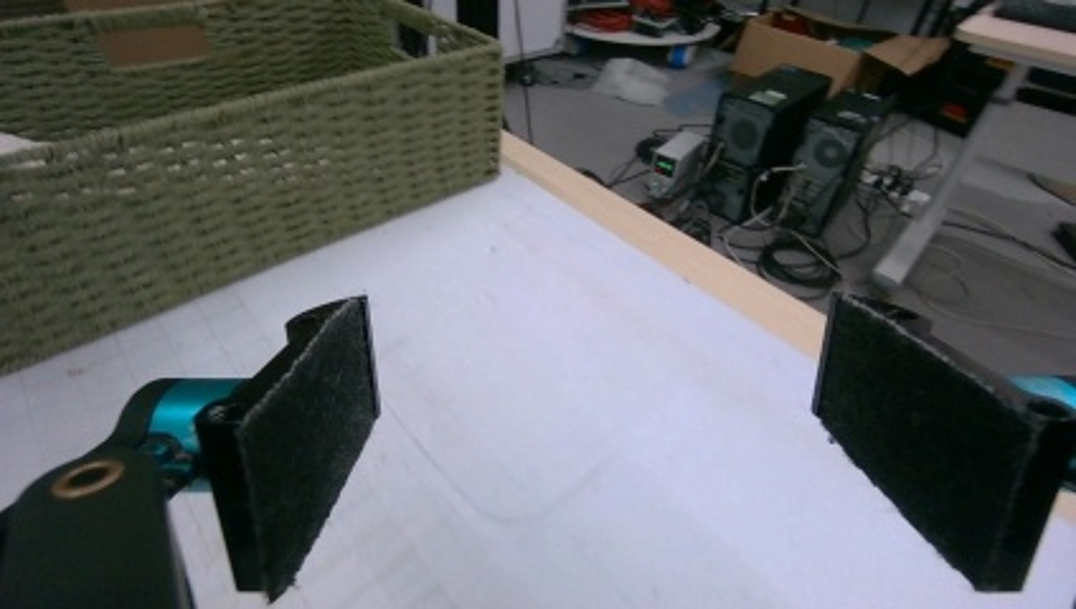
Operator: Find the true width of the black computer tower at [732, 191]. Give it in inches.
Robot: 7.5
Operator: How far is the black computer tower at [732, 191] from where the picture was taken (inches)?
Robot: 64.1
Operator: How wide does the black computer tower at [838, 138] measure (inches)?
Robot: 6.7
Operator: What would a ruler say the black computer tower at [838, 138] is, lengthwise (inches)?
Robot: 17.0
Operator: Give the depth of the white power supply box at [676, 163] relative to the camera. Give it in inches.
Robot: 65.1
